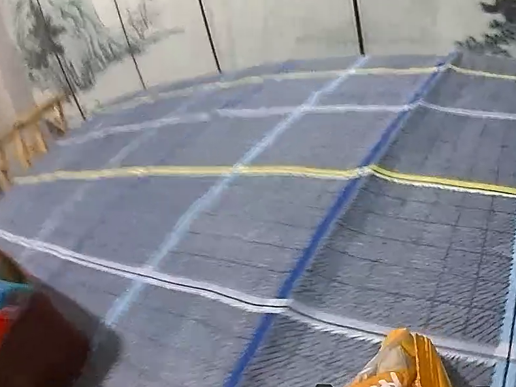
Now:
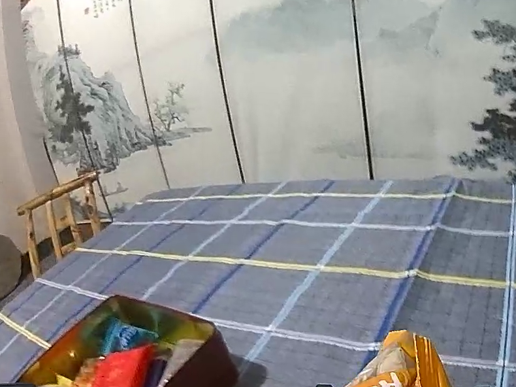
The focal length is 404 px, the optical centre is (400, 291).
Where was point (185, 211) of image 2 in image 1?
[123, 118]
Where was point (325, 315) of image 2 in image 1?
[220, 247]
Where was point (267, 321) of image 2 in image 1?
[145, 259]
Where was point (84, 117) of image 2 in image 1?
[57, 40]
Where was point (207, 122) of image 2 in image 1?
[180, 23]
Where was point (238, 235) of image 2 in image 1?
[163, 137]
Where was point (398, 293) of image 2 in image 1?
[337, 204]
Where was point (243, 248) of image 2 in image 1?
[161, 152]
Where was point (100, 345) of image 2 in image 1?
out of view
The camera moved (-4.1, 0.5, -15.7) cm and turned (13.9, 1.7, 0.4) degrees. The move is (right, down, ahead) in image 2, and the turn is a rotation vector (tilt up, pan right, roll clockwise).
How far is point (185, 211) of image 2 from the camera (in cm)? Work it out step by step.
In image 1: (123, 118)
Lens distortion: too large to triangulate
Depth: about 66.1 cm
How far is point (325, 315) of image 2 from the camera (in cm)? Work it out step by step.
In image 1: (220, 247)
Lens distortion: too large to triangulate
Depth: about 37.1 cm
